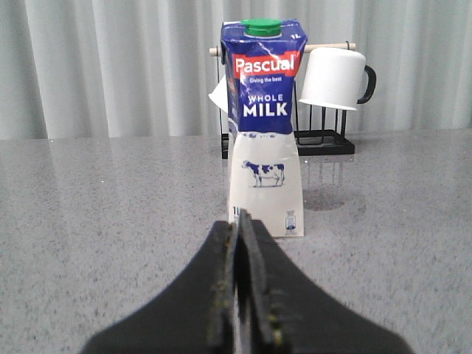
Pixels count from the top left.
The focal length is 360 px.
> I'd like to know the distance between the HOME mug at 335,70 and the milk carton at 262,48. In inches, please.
11.3 in
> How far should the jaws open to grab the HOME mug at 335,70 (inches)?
3.4 in
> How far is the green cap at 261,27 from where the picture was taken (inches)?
12.0 in
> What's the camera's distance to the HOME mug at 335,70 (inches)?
21.7 in
